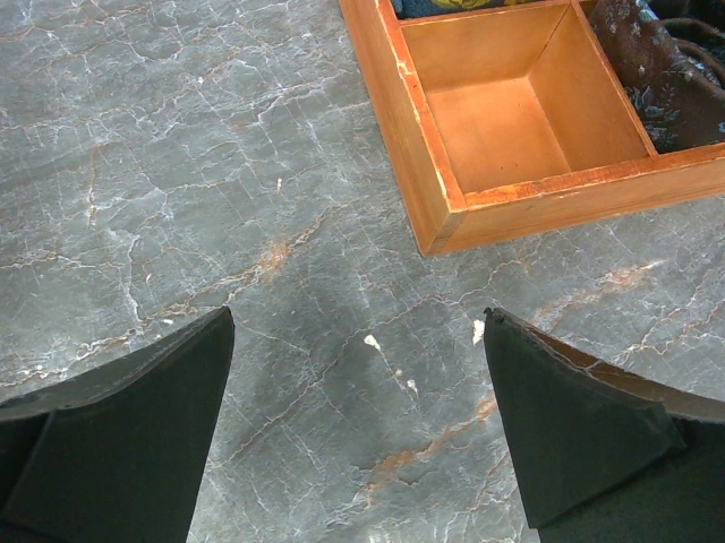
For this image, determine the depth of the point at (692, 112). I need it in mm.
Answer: Close to 163 millimeters.
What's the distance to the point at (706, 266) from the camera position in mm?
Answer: Looks like 213 millimeters.
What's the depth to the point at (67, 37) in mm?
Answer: The point at (67, 37) sits about 223 millimeters away.
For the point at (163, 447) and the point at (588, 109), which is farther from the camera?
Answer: The point at (588, 109) is further.
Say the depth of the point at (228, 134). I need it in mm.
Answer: 213 millimeters.
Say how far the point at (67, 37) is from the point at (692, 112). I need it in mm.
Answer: Around 286 millimeters.
